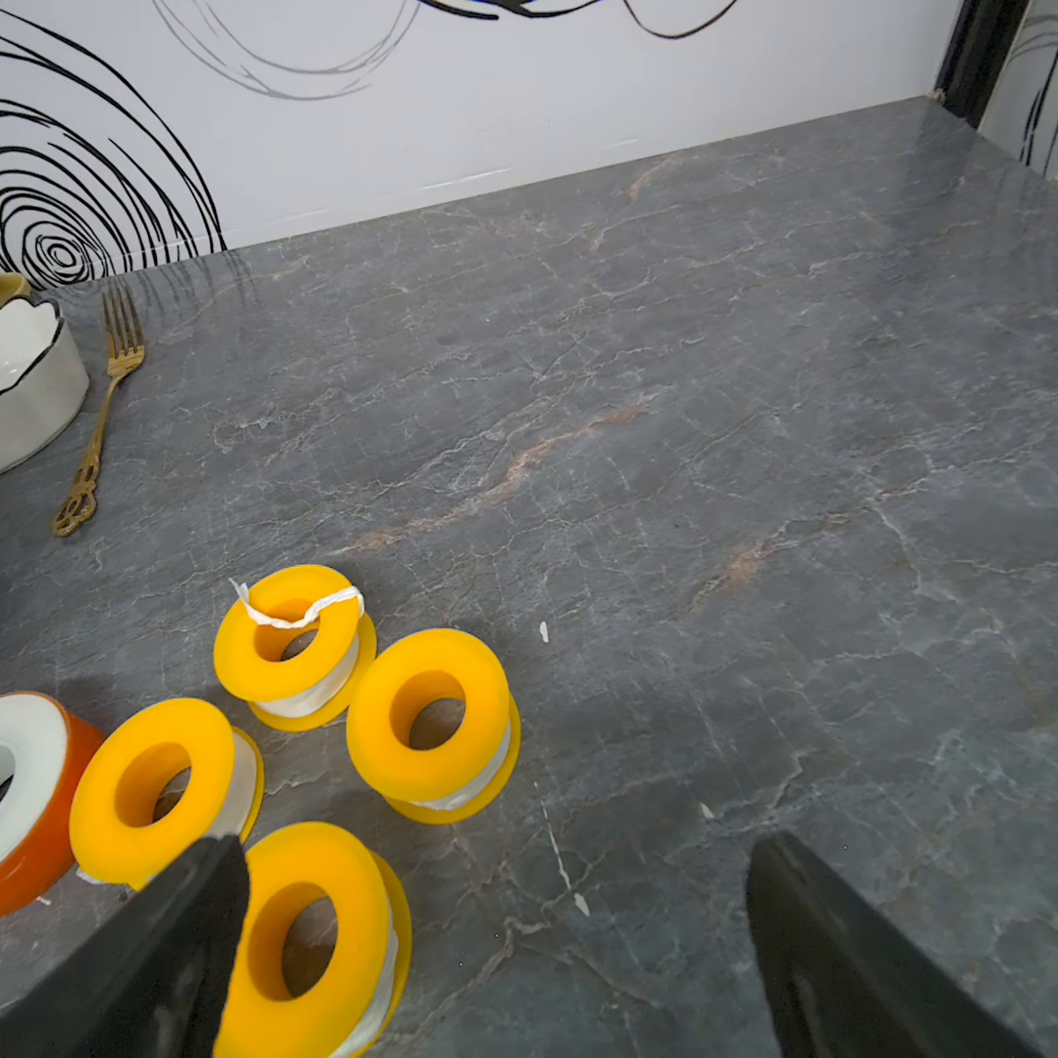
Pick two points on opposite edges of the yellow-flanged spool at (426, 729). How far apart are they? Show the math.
Physical size ≈ 5.7 cm
Edge pixels: (350, 755), (513, 701)
Size in the image = √((513 − 350)² + (755 − 701)²) = 172 px
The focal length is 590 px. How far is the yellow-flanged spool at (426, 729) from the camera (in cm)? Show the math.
Depth = focal length × physical size / size in the image = 590 × 5.7 / 172 = 19.6 cm
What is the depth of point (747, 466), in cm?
27.2
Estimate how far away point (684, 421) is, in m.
0.30
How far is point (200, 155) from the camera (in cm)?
48.2
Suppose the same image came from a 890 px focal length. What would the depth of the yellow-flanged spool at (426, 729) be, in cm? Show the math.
Depth = focal length × physical size / size in the image = 890 × 5.7 / 172 = 29.5 cm
